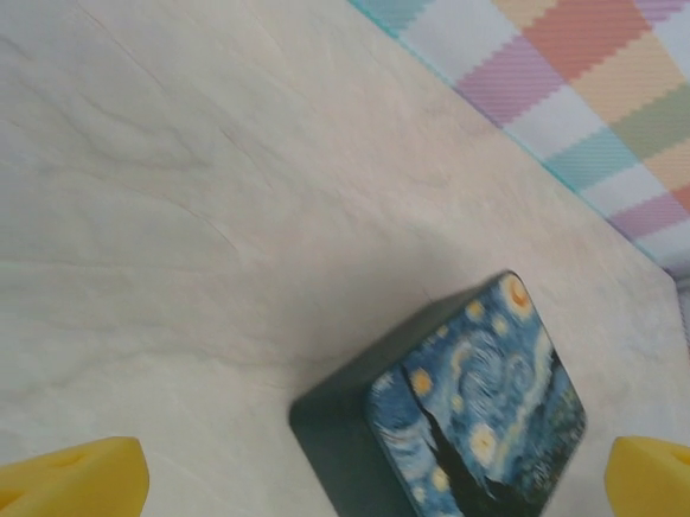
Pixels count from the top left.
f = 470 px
Q1. What is the separation between the fingertips and the Starry Night box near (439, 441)? Report lengths in millimeters.
A1. 151

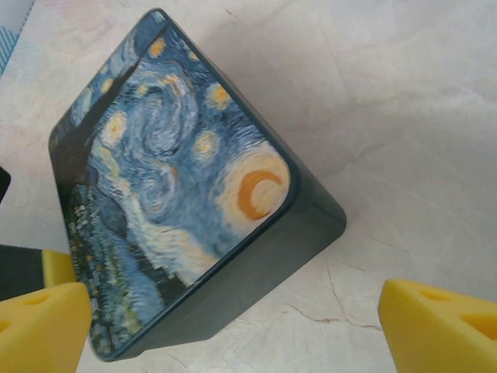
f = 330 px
Q2. What is the separation between the fingertips and the blue swirly-painting box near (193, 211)? Report lengths in millimeters.
A2. 55

